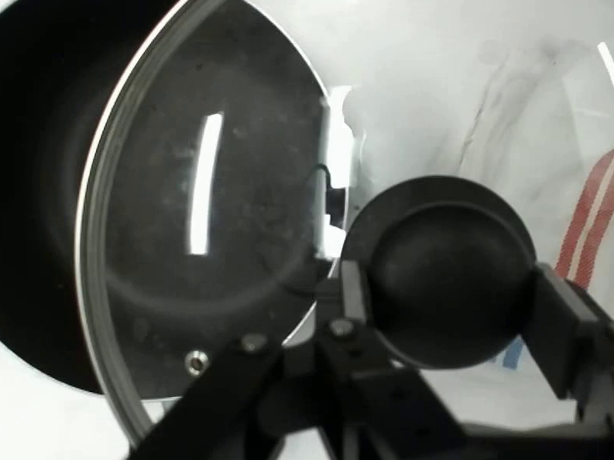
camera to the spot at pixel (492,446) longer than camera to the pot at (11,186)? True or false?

false

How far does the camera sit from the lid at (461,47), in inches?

around 15.1 inches

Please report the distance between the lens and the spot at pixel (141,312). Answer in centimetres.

around 23.9 centimetres

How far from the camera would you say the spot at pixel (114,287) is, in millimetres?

around 237 millimetres

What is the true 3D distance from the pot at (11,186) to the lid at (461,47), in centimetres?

around 32.6 centimetres

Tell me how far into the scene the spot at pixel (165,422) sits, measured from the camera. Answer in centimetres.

around 9.7 centimetres

